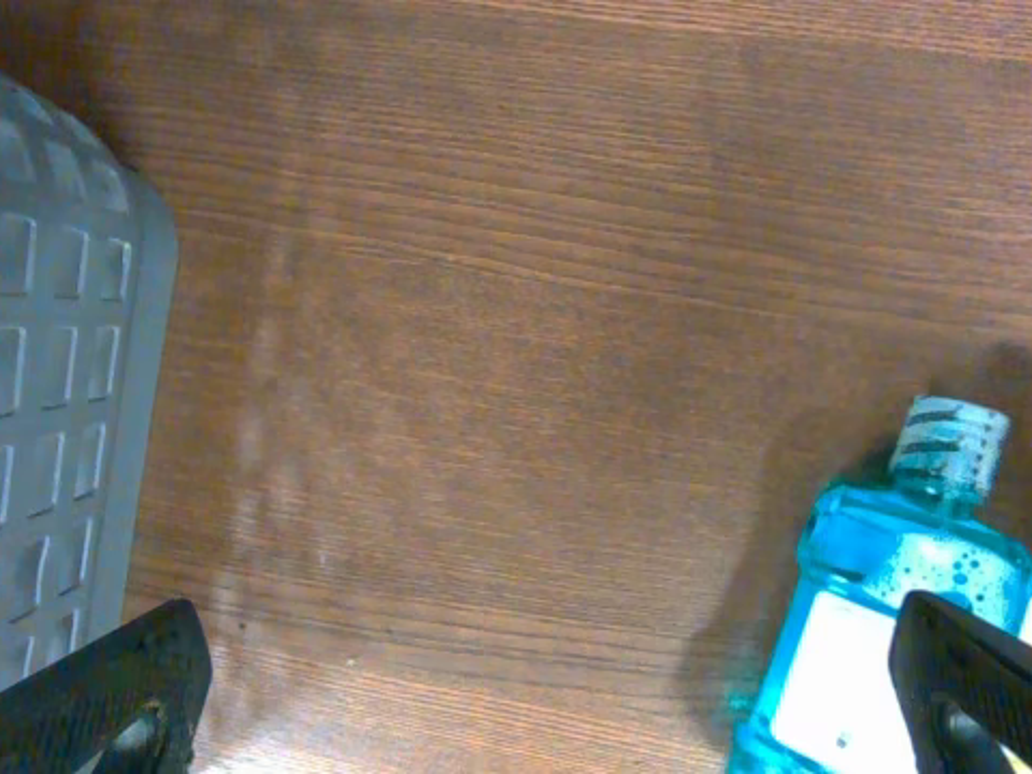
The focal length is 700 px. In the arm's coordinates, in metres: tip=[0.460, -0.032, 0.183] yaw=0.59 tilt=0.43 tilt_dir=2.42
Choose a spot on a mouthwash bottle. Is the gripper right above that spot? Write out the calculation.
Mouthwash bottle: at (893, 538)
Spot straight below the gripper: (605, 455)
Offset right in the image ≈ 0.102 m
Offset up in the image ≈ -0.022 m
Image right, in the arm's axes = (cos(yaw), sin(yaw)) = (cos(0.59), sin(0.59)) = (0.831, 0.556)
Image up, in the arm's axes = (-sin(yaw), cos(yaw)) = (-0.556, 0.831)
Move = offset right * image right + offset up * image up = 0.102 * (0.831, 0.556) + (-0.022) * (-0.556, 0.831) = (0.097, 0.038) m
Target = tip + move = (0.460, -0.032) + (0.097, 0.038) = (0.557, 0.006) m
Distance to move = sqrt(0.097^2 + 0.038^2) = 0.104 m
Lined up (within 0.02 m)? 0.104 >= 0.02, so no
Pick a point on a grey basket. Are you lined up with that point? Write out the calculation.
Grey basket: at (20, 235)
Spot straight below the gripper: (605, 455)
Offset right in the image ≈ -0.178 m
Offset up in the image ≈ 0.074 m
Image right, in the arm's axes = (cos(yaw), sin(yaw)) = (cos(0.59), sin(0.59)) = (0.831, 0.556)
Image up, in the arm's axes = (-sin(yaw), cos(yaw)) = (-0.556, 0.831)
Move = offset right * image right + offset up * image up = -0.178 * (0.831, 0.556) + 0.074 * (-0.556, 0.831) = (-0.189, -0.037) m
Target = tip + move = (0.460, -0.032) + (-0.189, -0.037) = (0.271, -0.069) m
Distance to move = sqrt((-0.189)^2 + (-0.037)^2) = 0.193 m
Lined up (within 0.02 m)? 0.193 >= 0.02, so no
